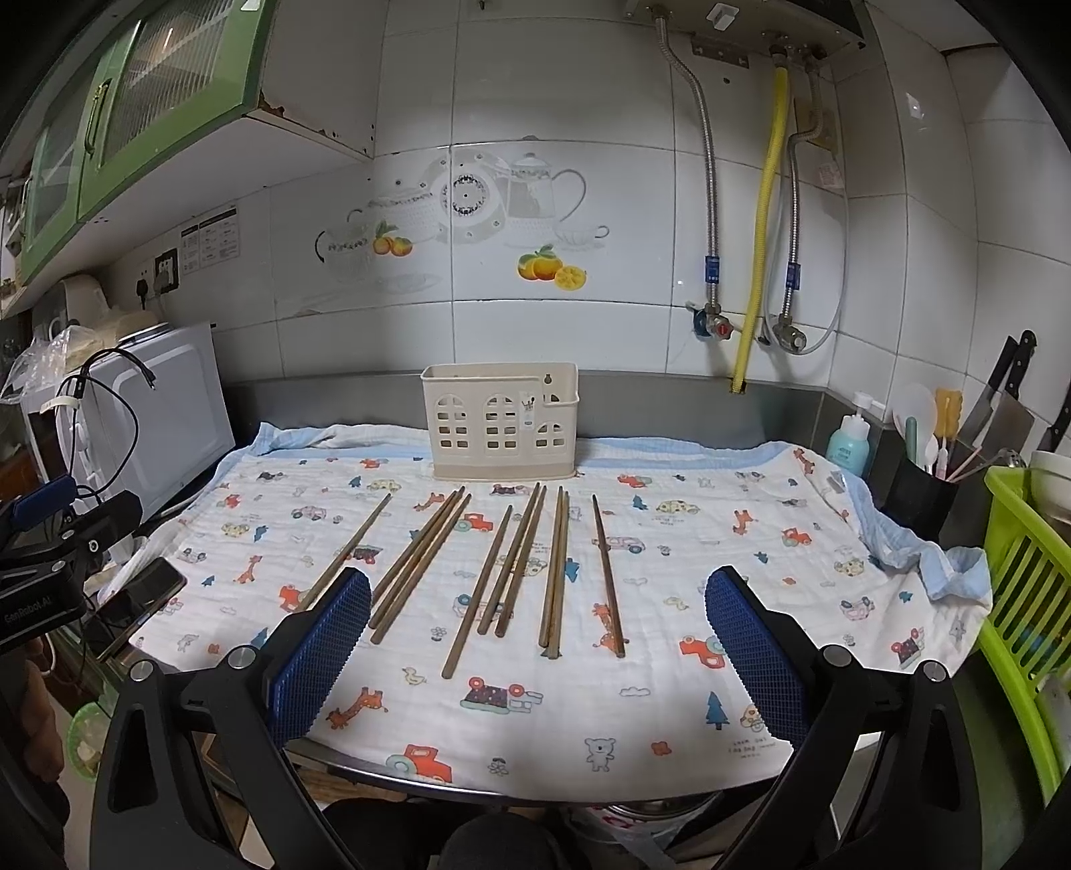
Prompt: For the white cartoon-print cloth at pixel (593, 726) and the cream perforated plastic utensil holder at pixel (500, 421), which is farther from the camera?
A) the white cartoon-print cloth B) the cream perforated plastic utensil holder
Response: B)

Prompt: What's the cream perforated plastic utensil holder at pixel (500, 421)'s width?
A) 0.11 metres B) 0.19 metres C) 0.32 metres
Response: B)

